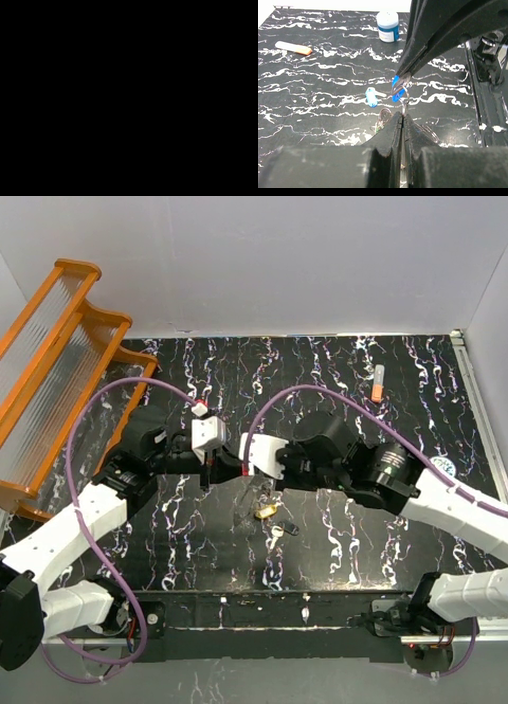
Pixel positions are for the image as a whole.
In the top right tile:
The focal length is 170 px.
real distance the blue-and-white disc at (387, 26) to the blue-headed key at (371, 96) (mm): 217
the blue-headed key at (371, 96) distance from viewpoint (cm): 41.5
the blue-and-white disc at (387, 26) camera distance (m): 0.486
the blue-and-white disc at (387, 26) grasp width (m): 0.062
